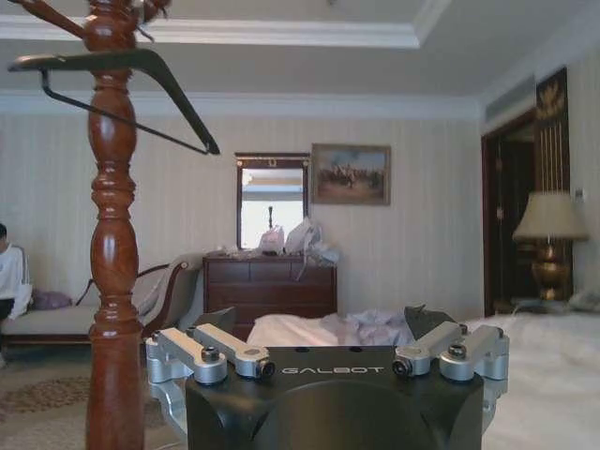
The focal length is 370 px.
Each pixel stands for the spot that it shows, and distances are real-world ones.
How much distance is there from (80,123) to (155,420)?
118.45 inches

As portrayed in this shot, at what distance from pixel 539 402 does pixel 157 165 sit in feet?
11.890

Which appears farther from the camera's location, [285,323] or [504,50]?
[504,50]

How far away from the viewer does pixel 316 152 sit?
3762 mm

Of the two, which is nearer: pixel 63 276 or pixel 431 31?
pixel 431 31

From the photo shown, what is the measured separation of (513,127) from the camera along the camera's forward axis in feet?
10.904

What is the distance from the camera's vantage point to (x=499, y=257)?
11.909 feet

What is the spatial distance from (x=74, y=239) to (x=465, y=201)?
3938 millimetres

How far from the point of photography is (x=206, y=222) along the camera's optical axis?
3.672 m

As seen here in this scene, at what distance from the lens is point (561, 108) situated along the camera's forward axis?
268.8 cm

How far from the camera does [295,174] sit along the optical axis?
3.709 meters

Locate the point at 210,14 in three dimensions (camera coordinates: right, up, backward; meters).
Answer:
(-0.678, 1.559, -2.645)

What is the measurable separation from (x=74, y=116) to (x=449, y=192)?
12.693 feet

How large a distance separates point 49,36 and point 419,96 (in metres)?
3.249

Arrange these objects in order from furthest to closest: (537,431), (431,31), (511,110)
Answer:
(511,110) > (431,31) > (537,431)

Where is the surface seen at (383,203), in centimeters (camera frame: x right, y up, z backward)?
(80.7, 27.2, -377.1)

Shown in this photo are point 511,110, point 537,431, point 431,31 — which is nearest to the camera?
point 537,431

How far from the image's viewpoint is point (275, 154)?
12.054ft

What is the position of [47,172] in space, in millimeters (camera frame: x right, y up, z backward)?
(-2543, 572, -3619)

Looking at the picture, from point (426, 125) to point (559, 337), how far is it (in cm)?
295.8

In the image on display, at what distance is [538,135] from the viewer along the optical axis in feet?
9.590

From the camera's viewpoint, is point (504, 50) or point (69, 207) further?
point (69, 207)

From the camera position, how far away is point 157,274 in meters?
3.523
